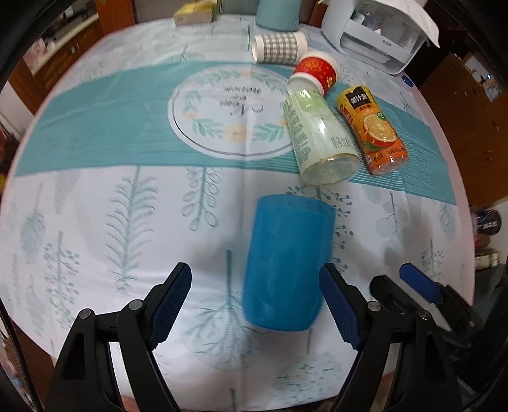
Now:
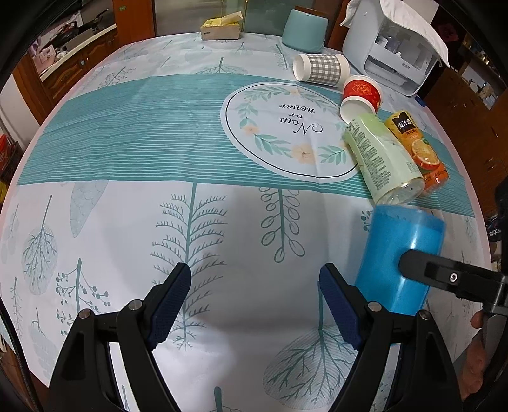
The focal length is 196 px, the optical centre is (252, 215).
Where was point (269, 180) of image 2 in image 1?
[196, 160]
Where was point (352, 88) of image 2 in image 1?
[300, 66]
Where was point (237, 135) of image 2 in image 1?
[178, 121]
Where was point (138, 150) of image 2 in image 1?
[102, 142]
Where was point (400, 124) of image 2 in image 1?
[353, 99]
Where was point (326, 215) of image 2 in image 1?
[245, 190]
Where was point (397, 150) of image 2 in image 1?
[324, 125]
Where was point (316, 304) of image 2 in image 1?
[224, 270]
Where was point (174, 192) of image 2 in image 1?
[124, 175]
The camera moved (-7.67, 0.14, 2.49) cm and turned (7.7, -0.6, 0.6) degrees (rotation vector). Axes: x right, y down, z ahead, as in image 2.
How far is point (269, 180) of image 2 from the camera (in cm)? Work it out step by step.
Match in image 1: (196, 160)
Lens distortion: small
Without the rotation = (196, 160) rotated by (-7.7, 0.6, -0.6) degrees = (199, 188)
Disparity in x = 199 − 269 = -70 px
Pixels from centre = 199 − 252 = -53 px
Depth = (focal length × move right − pixels from centre × move ahead) ÷ disparity = (196 × (-7.67) − (-53) × 2.49) ÷ (-70) = (-1503.32 − (-131.97)) ÷ (-70) = -1371.35 ÷ (-70) = 19.6 cm
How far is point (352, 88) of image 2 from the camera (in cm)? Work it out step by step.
Match in image 1: (300, 66)
Lens distortion: too large to triangulate
Depth by eye ≈ 21.2 cm
